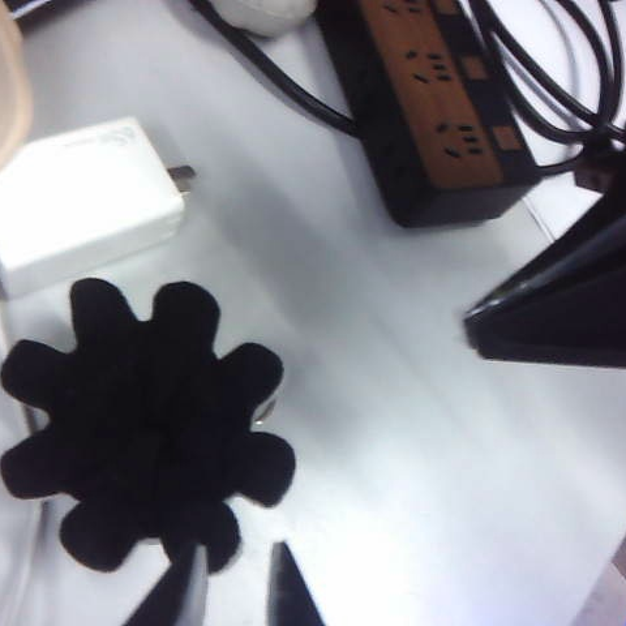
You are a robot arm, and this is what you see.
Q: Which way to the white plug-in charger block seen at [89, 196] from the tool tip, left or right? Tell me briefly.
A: The white plug-in charger block seen at [89, 196]? left.
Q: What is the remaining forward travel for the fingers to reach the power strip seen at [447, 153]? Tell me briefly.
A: 8in.
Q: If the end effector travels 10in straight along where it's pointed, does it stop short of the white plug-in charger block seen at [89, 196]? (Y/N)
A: N
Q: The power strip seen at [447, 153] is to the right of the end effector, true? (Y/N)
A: Y
